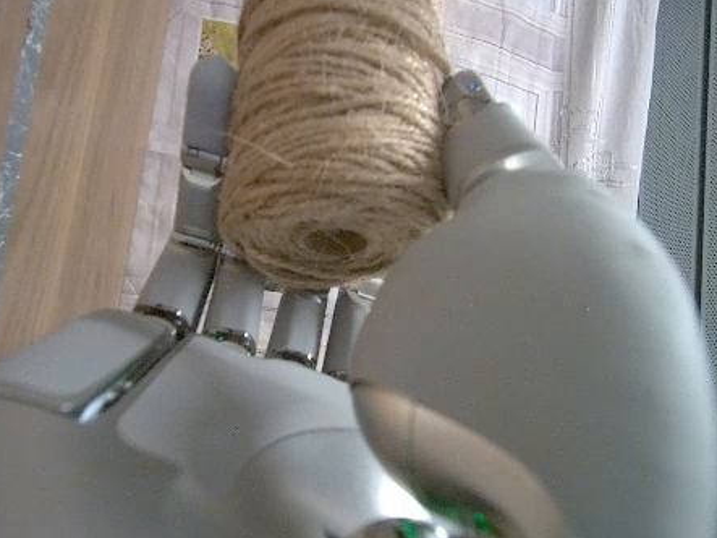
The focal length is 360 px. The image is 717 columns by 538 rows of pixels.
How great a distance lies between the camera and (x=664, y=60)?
56.15 inches

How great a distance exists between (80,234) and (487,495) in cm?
38.0

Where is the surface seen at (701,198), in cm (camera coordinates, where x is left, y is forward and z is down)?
(-108.7, 126.7, -20.7)

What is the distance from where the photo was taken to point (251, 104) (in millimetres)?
94

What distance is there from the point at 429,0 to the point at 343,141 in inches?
1.98

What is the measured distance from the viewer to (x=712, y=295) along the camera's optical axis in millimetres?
1204

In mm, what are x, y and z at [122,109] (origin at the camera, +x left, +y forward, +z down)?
(251, 360, -156)

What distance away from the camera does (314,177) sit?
0.279 feet

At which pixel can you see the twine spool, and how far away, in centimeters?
[334,115], 8.7 centimeters

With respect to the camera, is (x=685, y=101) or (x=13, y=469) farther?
(x=685, y=101)

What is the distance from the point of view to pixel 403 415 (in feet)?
0.17

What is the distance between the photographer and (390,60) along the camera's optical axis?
93 millimetres

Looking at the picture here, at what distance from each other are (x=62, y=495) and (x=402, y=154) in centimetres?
8.6

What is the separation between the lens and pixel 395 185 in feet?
0.29

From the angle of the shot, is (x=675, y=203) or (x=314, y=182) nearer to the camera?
(x=314, y=182)

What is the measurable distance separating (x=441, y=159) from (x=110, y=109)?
377 millimetres

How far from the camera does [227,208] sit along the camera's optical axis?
9.3cm
